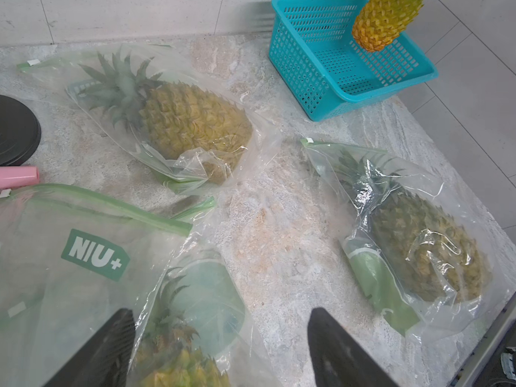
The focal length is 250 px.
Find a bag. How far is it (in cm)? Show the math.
Pixel: (417, 247)
Edge pixels: (344, 251), (460, 201)
Apparent span = √((460 - 344)² + (251 - 201)²) = 126 px
Real span ≈ 17.4 cm
Depth = focal length × real span / apparent span = 250 × 17.4 / 126 = 34.5 cm
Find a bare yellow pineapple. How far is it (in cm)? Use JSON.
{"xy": [389, 11], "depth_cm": 48.5}
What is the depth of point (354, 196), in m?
0.37
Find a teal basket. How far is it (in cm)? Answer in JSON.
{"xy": [319, 83], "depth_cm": 45.4}
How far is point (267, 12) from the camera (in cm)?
59.4
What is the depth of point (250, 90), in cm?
50.6
